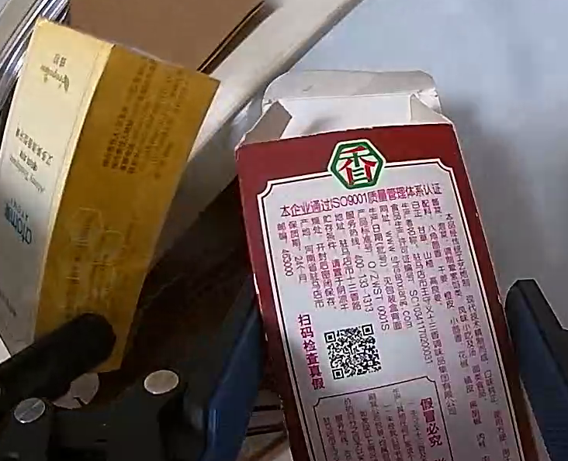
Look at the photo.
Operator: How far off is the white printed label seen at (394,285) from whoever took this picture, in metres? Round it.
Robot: 0.10 metres.
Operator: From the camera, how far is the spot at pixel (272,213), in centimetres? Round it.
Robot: 10 centimetres.
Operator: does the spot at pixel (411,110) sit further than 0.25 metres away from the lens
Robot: No.
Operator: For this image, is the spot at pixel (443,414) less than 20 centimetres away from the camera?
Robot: Yes.
